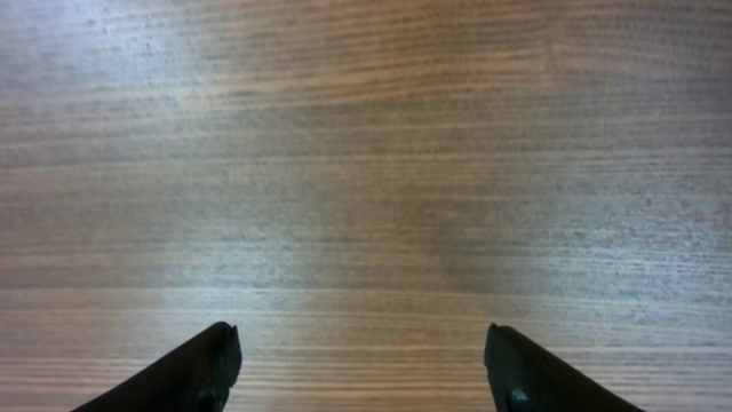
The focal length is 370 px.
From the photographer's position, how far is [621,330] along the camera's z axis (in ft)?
0.548

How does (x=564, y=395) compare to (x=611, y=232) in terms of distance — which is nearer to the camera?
(x=564, y=395)

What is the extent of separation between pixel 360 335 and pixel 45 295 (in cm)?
16.4

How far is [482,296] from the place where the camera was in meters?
0.166

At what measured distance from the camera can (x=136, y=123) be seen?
0.486 feet

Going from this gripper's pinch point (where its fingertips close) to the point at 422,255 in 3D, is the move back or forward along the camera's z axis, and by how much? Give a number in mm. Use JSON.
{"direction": "forward", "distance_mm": 66}

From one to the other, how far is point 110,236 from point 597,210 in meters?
0.212

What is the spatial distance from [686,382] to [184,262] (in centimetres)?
24.5

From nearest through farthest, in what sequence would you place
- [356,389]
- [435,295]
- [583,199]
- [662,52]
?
[662,52]
[583,199]
[435,295]
[356,389]

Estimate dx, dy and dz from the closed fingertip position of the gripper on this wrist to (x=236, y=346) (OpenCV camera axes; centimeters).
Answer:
(-3.2, 0.1, 0.0)

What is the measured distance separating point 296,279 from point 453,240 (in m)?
0.073

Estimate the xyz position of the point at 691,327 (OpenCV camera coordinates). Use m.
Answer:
(0.146, 0.055, 0.163)

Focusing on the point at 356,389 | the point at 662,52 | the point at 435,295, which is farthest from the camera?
the point at 356,389

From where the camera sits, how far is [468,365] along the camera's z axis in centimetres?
18.3

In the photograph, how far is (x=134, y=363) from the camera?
20.3 cm

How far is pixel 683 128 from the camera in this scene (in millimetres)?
131

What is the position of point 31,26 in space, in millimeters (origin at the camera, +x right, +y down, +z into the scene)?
(-123, -66, 137)

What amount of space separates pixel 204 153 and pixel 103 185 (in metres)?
0.051

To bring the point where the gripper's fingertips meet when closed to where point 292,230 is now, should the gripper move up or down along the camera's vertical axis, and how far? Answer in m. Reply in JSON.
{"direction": "up", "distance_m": 0.024}

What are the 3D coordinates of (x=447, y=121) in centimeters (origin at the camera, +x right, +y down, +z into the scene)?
(3.2, -3.1, 13.8)

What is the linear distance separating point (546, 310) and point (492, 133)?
0.087 m

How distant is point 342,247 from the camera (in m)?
0.163

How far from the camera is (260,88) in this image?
0.455ft

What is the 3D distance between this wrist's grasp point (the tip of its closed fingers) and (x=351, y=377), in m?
0.113

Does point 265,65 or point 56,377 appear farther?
point 56,377

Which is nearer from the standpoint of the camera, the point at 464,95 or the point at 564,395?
the point at 564,395

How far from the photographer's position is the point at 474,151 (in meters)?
0.141
